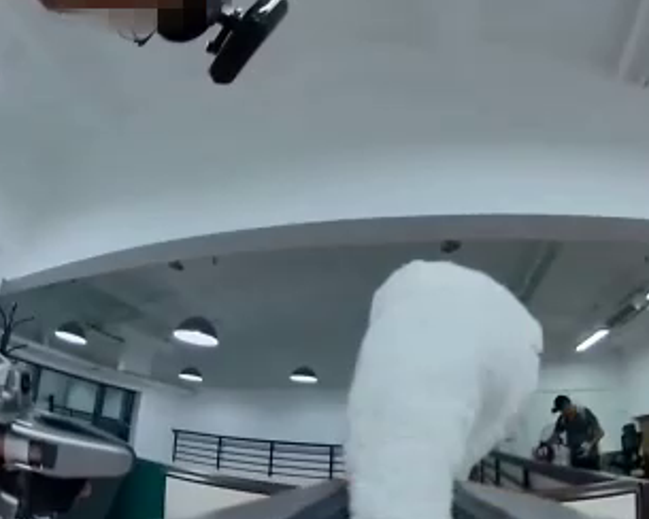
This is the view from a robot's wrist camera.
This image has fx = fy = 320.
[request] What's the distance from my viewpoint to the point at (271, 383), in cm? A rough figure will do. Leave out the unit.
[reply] 654
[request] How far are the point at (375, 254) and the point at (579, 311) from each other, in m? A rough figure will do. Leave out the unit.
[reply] 3.87
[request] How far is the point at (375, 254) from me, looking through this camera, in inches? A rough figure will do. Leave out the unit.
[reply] 163
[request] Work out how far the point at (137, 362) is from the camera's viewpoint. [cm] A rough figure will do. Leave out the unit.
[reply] 563
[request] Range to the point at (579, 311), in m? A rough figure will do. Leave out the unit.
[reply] 4.41
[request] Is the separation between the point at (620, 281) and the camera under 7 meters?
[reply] Yes
